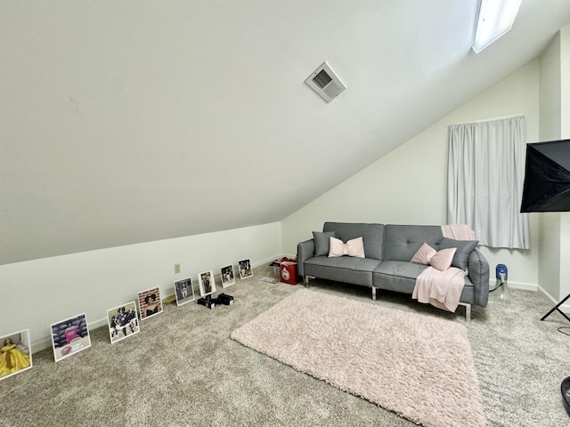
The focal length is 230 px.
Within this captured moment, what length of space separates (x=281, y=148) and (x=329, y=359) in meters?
1.76

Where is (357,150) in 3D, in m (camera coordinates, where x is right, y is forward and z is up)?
(0.94, 2.96, 0.81)

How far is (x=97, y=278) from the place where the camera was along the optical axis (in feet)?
7.28

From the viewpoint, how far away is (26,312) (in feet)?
6.05

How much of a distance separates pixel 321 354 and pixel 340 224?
212 cm

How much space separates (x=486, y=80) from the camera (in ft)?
8.70

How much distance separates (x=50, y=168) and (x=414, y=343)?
2.65m

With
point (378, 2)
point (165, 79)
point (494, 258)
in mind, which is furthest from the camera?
point (494, 258)

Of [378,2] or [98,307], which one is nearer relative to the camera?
[378,2]

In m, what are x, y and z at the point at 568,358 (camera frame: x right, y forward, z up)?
(2.00, 1.62, -1.03)

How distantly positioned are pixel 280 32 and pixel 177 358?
2253 millimetres

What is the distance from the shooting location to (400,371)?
5.05 feet

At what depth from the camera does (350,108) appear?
6.79 feet

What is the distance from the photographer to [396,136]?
307cm

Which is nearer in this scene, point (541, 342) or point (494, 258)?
point (541, 342)

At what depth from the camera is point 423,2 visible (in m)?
1.40

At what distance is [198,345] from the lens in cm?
190

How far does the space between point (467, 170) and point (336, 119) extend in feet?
6.81

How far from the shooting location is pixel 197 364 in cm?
168

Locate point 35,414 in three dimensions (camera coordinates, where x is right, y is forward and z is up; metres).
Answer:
(-1.44, 1.32, -1.16)

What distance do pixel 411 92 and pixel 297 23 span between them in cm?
163

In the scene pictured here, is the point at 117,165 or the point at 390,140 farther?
the point at 390,140

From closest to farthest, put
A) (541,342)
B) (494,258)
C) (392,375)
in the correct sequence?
1. (392,375)
2. (541,342)
3. (494,258)
